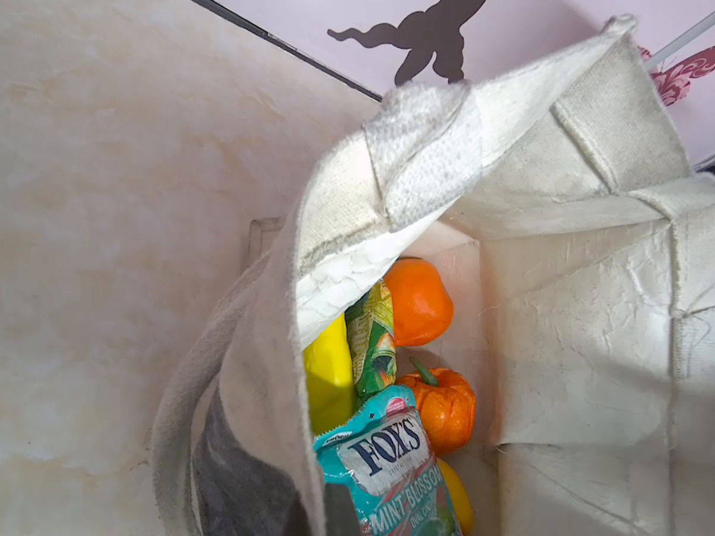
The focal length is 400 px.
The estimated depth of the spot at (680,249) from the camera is 241mm.
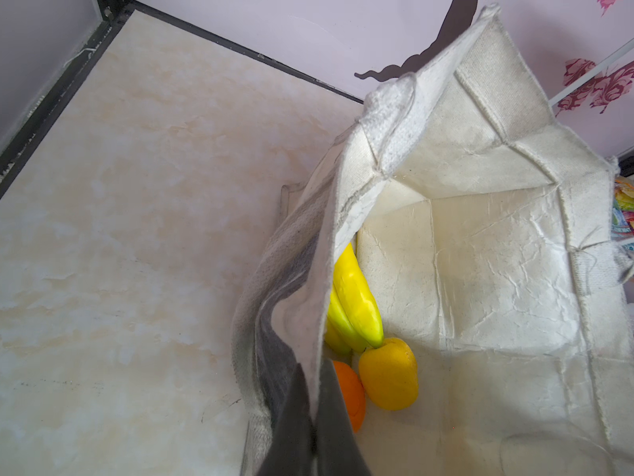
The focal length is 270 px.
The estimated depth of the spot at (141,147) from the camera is 356mm.
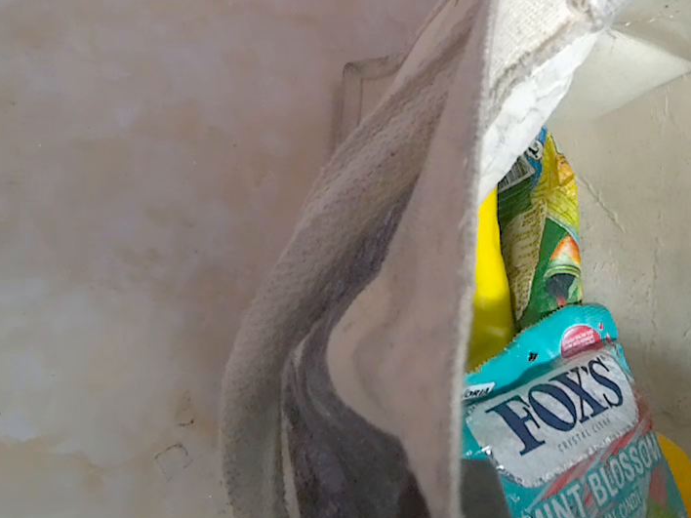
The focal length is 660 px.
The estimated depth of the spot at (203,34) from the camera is 381mm.
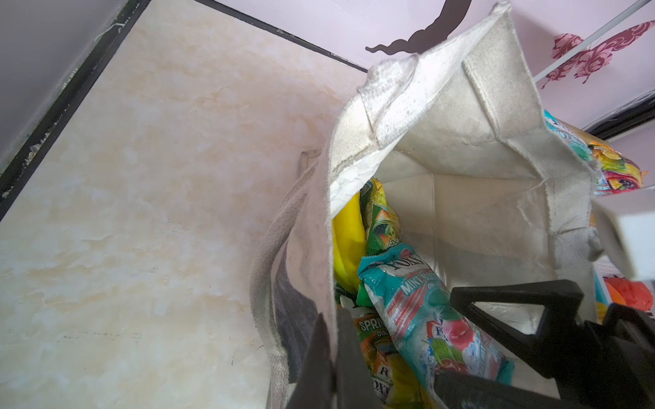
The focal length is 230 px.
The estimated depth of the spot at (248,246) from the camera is 323mm.
